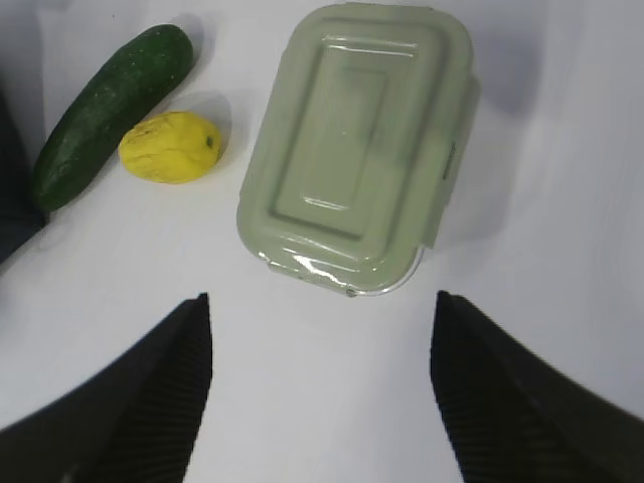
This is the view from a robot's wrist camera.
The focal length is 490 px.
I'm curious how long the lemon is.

I'd guess 0.066 metres.

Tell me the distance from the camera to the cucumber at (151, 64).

0.341 metres from the camera.

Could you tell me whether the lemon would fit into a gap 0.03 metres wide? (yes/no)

no

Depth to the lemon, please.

The depth is 0.312 metres.

